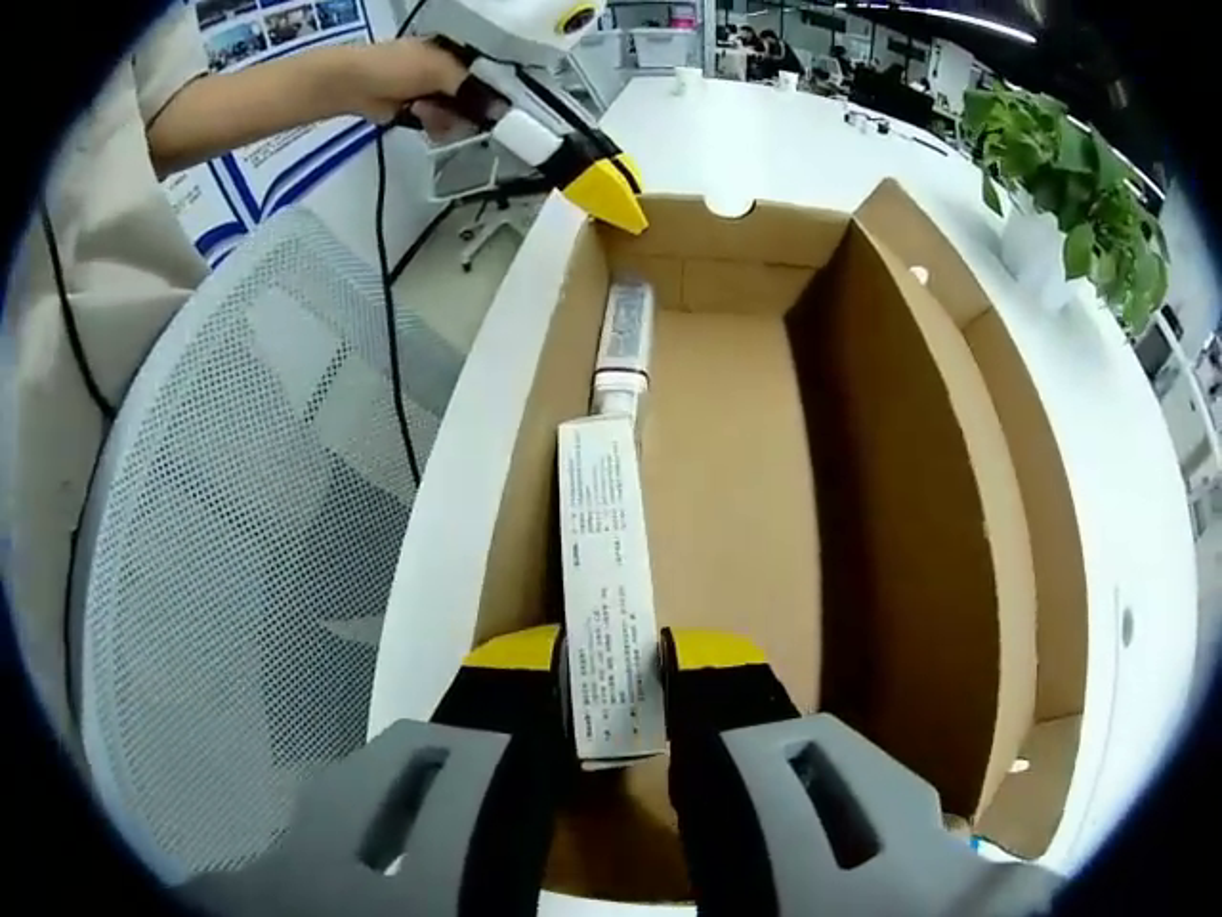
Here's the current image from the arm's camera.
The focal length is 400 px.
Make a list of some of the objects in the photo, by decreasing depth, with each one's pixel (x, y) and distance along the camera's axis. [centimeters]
- white bottle: [621, 369], 20.2 cm
- brown cardboard box: [852, 465], 18.0 cm

